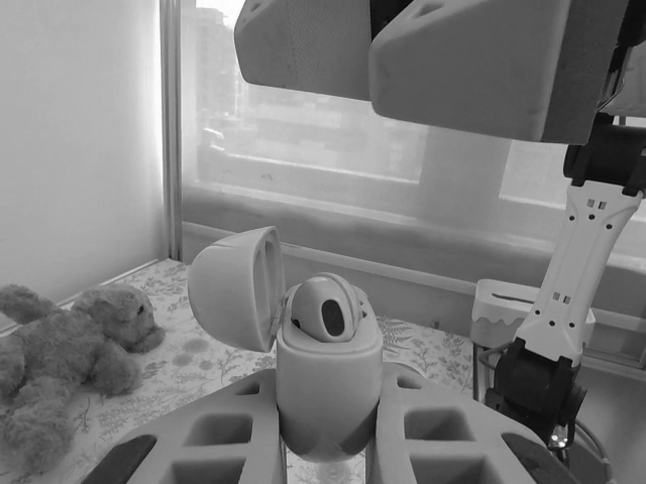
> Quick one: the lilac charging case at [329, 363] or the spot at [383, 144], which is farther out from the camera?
Seen from the camera, of the spot at [383, 144] and the lilac charging case at [329, 363] the further one is the spot at [383, 144].
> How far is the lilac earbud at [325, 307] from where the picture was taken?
The estimated depth of the lilac earbud at [325, 307] from the camera is 7.0 centimeters.
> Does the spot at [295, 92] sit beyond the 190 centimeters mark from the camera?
nope
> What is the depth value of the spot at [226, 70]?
The estimated depth of the spot at [226, 70] from the camera is 87.6 centimeters.
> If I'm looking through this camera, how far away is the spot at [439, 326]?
The distance from the camera to the spot at [439, 326] is 88.0 centimeters.
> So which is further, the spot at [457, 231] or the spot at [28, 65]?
Of the spot at [457, 231] and the spot at [28, 65], the camera is farther from the spot at [457, 231].
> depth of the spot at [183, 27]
From the viewpoint of this photo, the spot at [183, 27] is 86.7 centimeters away.
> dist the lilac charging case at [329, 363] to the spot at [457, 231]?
Straight-line distance, the lilac charging case at [329, 363] to the spot at [457, 231]: 80.8 centimeters.
